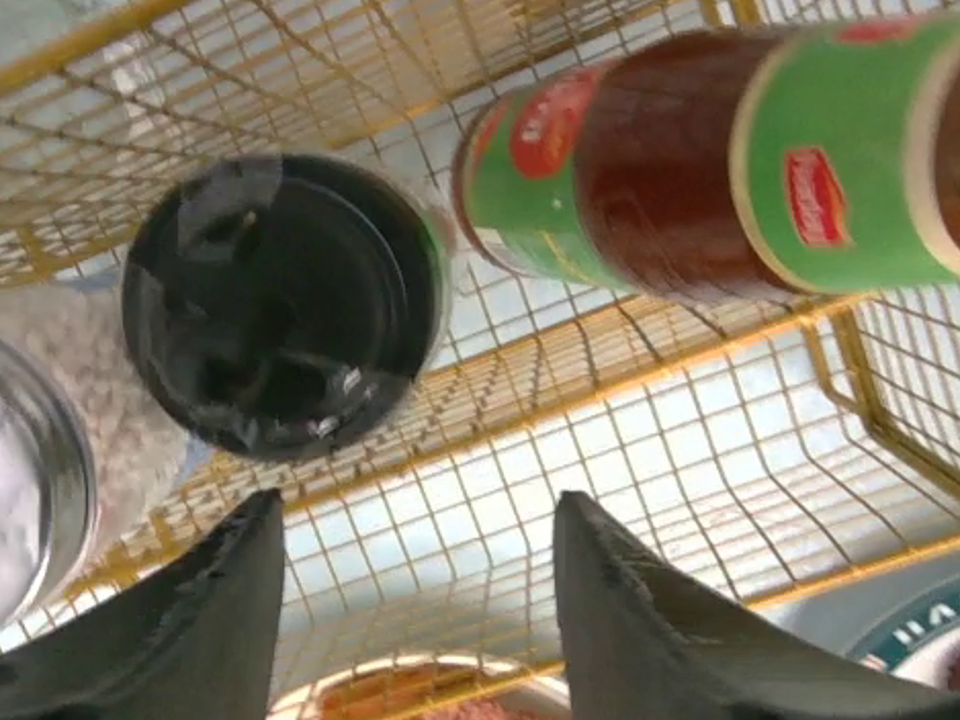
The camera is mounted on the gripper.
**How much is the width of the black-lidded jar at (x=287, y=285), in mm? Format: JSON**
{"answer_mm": 61}

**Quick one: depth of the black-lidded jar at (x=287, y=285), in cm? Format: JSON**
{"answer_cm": 17}

